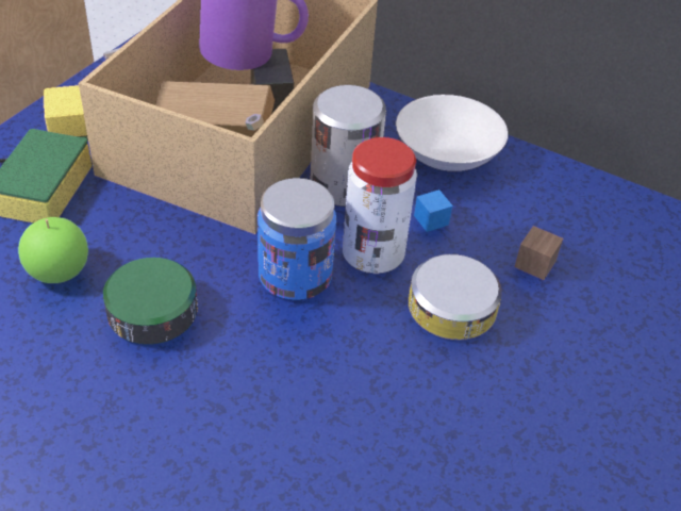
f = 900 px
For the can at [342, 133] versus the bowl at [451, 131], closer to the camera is the can.
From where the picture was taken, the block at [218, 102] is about 96.7 cm away.
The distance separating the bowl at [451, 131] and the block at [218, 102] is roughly 28.1 cm.
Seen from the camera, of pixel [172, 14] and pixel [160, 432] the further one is pixel [172, 14].
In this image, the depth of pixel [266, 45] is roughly 102.1 cm.
